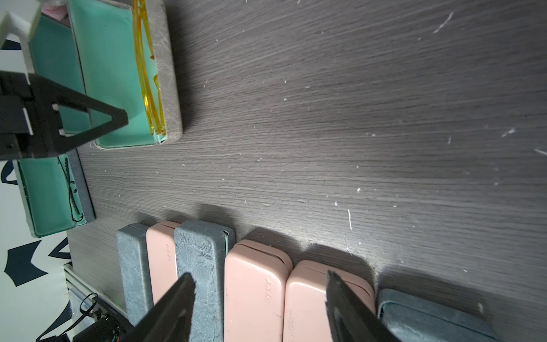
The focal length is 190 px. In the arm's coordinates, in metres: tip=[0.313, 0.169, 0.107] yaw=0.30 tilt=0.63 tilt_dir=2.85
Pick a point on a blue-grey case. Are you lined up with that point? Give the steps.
Blue-grey case: at (416, 319)
Where the gripper would land if it went straight down: (320, 219)
Gap right in the picture: about 0.072 m
Gap up in the picture: about -0.047 m
Picture right, in the arm's axes = (cos(yaw), sin(yaw)) = (cos(0.30), sin(0.30)) = (0.955, 0.296)
Picture up, in the arm's axes = (-sin(yaw), cos(yaw)) = (-0.296, 0.955)
Move = gap right * picture right + gap up * picture up = 0.072 * (0.955, 0.296) + (-0.047) * (-0.296, 0.955) = (0.083, -0.024) m
Goal = tip + move = (0.313, 0.169) + (0.083, -0.024) = (0.396, 0.145) m
Length of the move = sqrt(0.083^2 + (-0.024)^2) = 0.086 m
Lined up (within 0.02 m)? 0.086 >= 0.02, so no
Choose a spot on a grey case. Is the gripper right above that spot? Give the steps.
Grey case: at (204, 240)
Where the gripper would land if it went straight down: (320, 219)
Gap right in the picture: about -0.115 m
Gap up in the picture: about -0.034 m
Picture right, in the arm's axes = (cos(yaw), sin(yaw)) = (cos(0.30), sin(0.30)) = (0.955, 0.296)
Picture up, in the arm's axes = (-sin(yaw), cos(yaw)) = (-0.296, 0.955)
Move = gap right * picture right + gap up * picture up = -0.115 * (0.955, 0.296) + (-0.034) * (-0.296, 0.955) = (-0.100, -0.067) m
Goal = tip + move = (0.313, 0.169) + (-0.100, -0.067) = (0.213, 0.102) m
Length of the move = sqrt((-0.100)^2 + (-0.067)^2) = 0.120 m
Lined up (within 0.02 m)? 0.120 >= 0.02, so no
